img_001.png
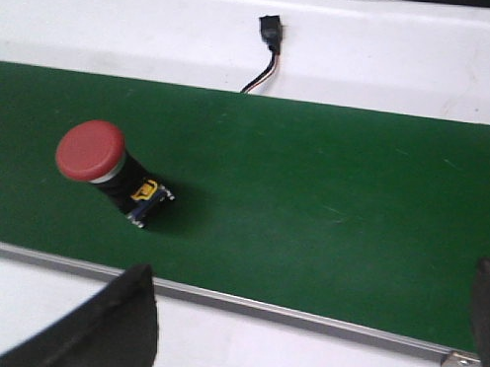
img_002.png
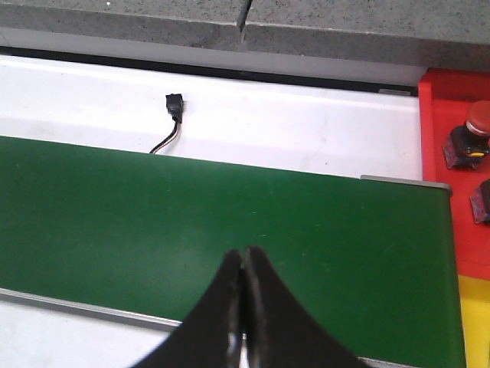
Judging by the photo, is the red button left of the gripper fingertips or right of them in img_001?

left

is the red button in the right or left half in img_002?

right

